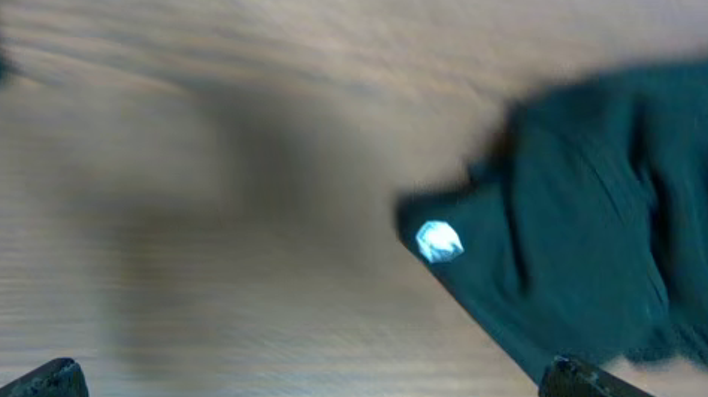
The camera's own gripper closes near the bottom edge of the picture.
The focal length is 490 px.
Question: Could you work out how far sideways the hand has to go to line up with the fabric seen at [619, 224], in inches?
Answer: From here, 6.6 inches right.

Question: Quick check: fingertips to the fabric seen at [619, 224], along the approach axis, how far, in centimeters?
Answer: 16.7 centimeters along the approach axis.

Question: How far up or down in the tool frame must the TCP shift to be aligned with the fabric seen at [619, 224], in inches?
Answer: The up/down offset of the fabric seen at [619, 224] from the tool axis, in the gripper frame, is 2.1 inches down.

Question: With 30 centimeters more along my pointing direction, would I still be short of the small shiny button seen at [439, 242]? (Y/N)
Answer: N.

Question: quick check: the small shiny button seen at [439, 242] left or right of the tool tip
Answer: I'm going with right.

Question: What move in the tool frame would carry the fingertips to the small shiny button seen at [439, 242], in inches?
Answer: Move the gripper 2.5 inches right, 2.1 inches down and 5.8 inches forward.

